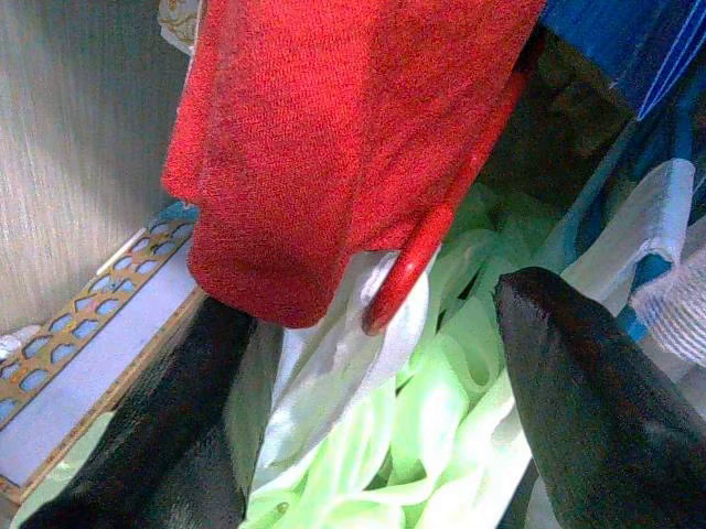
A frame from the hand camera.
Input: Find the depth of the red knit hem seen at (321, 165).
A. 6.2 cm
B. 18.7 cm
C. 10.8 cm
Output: A
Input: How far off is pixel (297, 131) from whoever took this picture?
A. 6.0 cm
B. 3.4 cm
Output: A
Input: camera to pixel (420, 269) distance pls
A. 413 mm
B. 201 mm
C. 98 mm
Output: C
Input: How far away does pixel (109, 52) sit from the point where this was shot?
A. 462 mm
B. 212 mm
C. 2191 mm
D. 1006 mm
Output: A
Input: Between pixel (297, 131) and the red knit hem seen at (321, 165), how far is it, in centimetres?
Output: 0.6 cm.
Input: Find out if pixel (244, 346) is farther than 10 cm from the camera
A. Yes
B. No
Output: B
